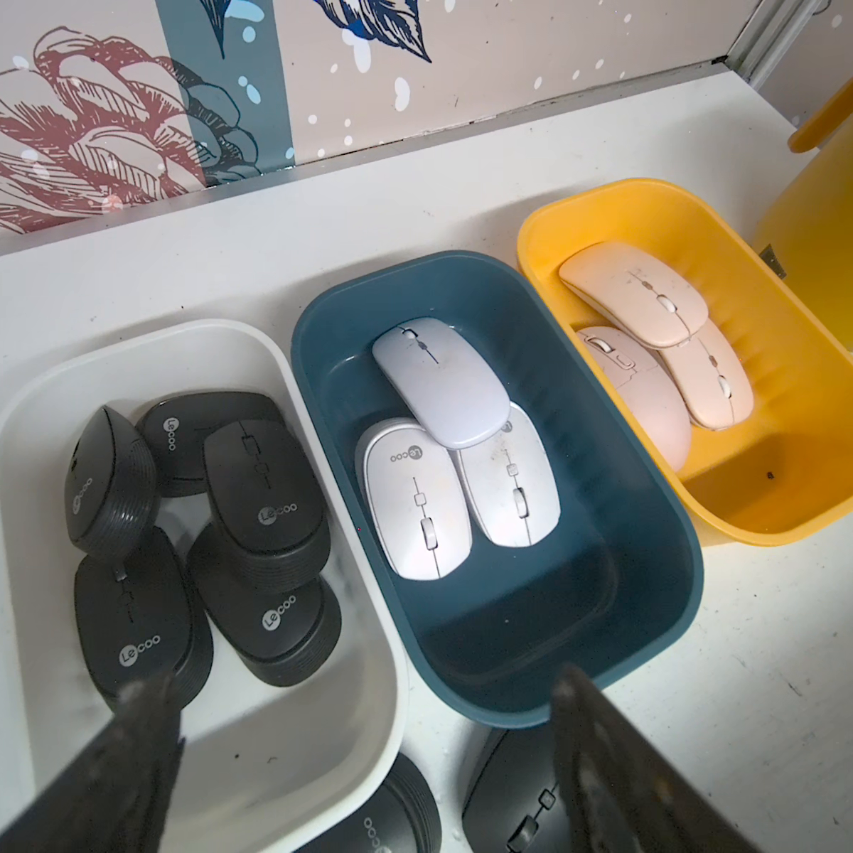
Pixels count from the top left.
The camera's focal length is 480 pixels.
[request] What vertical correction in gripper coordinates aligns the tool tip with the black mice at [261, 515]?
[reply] down 6.5 centimetres
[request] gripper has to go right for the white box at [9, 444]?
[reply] no
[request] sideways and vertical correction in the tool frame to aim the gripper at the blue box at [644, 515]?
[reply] right 16.1 centimetres, down 8.3 centimetres
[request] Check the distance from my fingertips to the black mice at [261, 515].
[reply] 15.9 centimetres
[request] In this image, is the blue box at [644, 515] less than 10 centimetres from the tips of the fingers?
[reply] no
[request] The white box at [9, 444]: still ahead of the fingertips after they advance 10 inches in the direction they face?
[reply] no
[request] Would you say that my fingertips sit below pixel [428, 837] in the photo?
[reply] no
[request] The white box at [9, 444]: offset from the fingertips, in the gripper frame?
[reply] left 19.0 centimetres, down 4.1 centimetres, forward 16.1 centimetres
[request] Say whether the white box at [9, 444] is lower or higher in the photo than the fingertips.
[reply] higher
